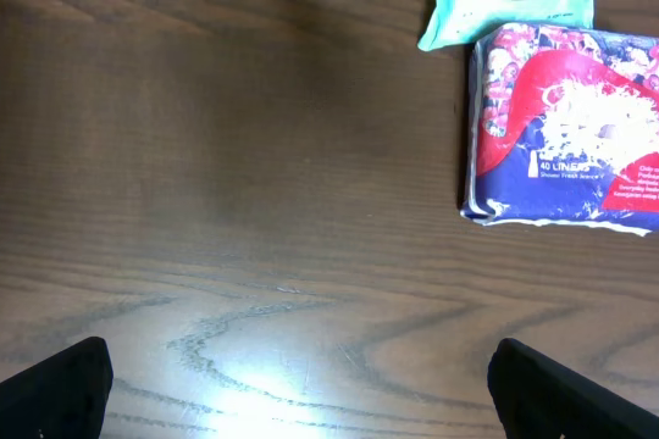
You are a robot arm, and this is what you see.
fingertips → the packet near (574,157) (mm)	231
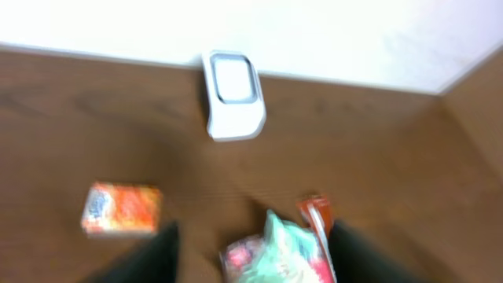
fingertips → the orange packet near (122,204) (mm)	242
